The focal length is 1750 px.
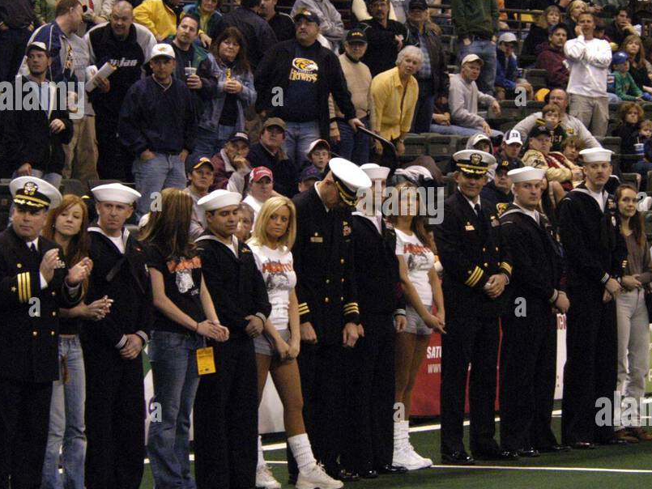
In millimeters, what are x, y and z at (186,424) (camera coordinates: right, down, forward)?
(-941, 1218, 11866)

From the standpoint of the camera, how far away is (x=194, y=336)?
1181 centimetres

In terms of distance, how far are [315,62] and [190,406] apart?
19.6 feet

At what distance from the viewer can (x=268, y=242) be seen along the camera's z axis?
41.0 feet

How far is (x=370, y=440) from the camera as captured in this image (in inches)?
511

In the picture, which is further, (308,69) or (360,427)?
(308,69)

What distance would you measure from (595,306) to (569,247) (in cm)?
54

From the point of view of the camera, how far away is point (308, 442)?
41.1ft

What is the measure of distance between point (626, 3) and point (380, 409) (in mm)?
16263

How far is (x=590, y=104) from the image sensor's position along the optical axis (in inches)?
873

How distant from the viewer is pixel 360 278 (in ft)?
43.1

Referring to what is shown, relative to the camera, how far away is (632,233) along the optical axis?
15.0 metres

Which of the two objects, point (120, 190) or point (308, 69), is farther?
point (308, 69)

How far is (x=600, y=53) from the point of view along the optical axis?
71.8ft

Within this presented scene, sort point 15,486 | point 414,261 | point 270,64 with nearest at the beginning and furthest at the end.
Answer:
point 15,486, point 414,261, point 270,64

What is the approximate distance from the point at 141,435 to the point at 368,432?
6.85ft

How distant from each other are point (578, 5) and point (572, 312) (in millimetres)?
9874

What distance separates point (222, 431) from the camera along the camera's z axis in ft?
39.3

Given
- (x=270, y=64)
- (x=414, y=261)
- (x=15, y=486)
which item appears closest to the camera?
(x=15, y=486)

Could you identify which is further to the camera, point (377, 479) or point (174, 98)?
point (174, 98)

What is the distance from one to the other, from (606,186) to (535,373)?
251cm

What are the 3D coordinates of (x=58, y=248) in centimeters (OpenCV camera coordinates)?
(-169, 3, 1113)

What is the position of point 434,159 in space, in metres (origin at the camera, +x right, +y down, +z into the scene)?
(1.22, -0.96, 19.68)
